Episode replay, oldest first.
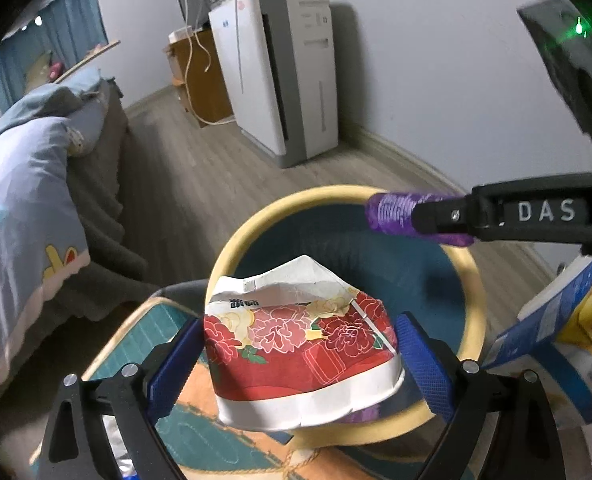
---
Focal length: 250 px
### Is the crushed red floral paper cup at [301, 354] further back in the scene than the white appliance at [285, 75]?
Nope.

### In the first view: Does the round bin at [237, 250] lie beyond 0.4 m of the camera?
Nope.

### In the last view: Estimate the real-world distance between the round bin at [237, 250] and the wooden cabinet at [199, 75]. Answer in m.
1.089 m.

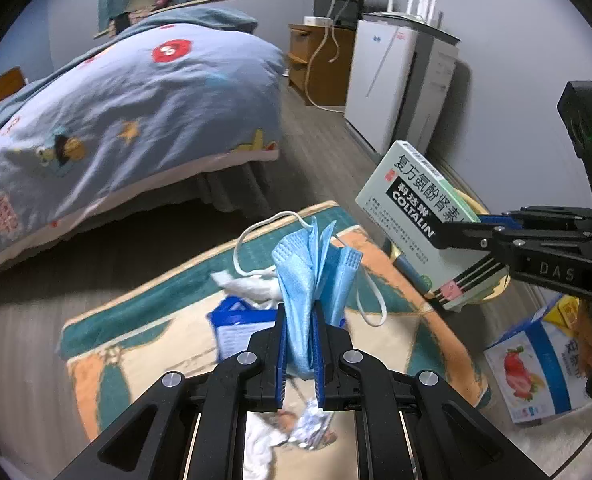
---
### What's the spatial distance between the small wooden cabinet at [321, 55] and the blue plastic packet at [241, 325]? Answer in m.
1.335 m.

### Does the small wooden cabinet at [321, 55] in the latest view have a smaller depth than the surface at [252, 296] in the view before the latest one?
Nope.

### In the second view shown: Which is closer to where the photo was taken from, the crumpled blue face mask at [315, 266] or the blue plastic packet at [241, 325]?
The crumpled blue face mask.

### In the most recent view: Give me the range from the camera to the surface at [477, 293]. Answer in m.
0.145 m.

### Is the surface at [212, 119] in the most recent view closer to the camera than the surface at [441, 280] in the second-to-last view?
Nope.

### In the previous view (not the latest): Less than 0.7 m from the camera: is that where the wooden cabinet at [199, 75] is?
Nope.

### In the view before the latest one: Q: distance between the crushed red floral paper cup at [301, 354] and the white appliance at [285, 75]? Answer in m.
0.657 m.

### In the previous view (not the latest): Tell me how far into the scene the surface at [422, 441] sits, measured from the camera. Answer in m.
0.276 m.

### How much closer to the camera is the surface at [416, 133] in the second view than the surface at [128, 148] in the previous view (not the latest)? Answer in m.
0.380 m.

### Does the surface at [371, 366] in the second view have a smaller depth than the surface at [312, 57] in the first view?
Yep.

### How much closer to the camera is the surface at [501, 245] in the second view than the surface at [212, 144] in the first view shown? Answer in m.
0.869 m.

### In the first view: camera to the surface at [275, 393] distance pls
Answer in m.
0.092 m.

